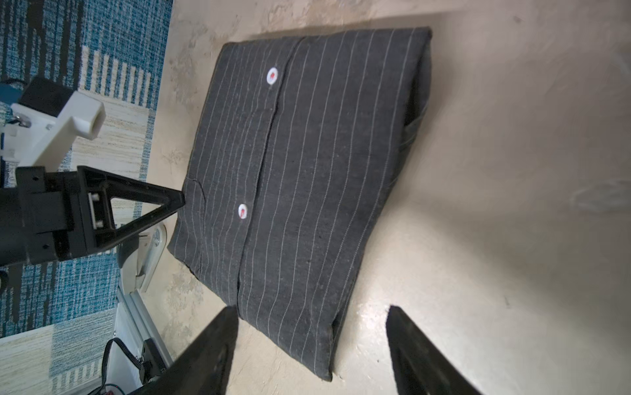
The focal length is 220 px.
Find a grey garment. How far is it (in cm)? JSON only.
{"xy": [301, 147], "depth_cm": 15.3}
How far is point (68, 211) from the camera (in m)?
0.164
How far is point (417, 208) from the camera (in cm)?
14.4
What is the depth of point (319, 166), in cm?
14.5
